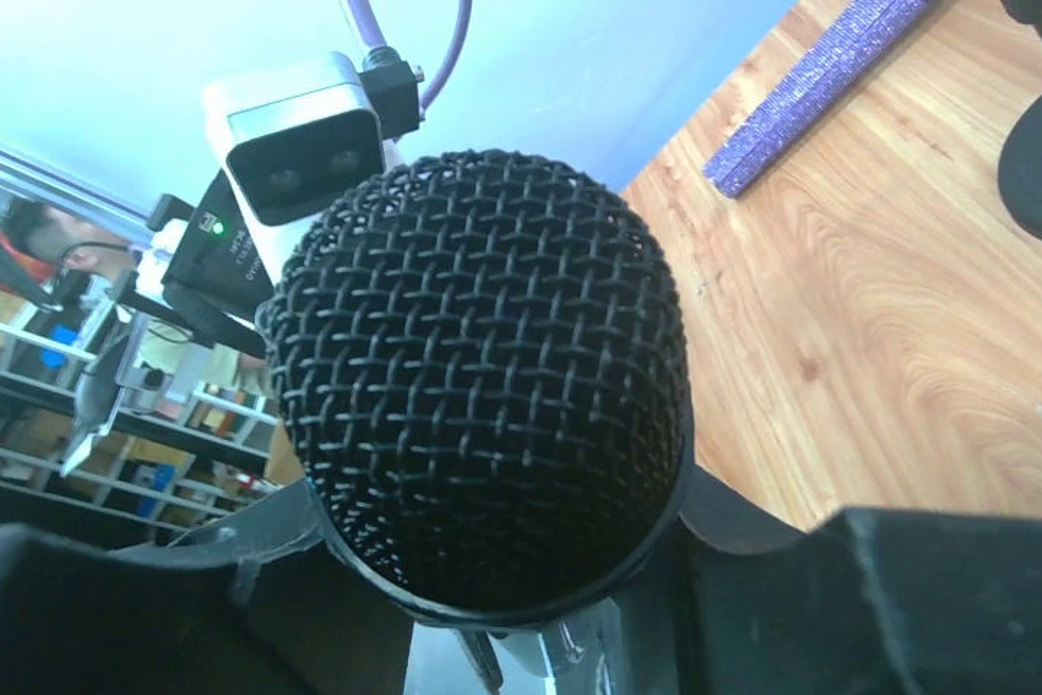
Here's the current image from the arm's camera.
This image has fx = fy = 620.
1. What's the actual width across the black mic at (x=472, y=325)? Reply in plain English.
The real width of the black mic at (x=472, y=325) is roughly 51 millimetres.
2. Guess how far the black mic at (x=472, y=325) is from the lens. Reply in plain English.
The black mic at (x=472, y=325) appears at a camera distance of 73 millimetres.
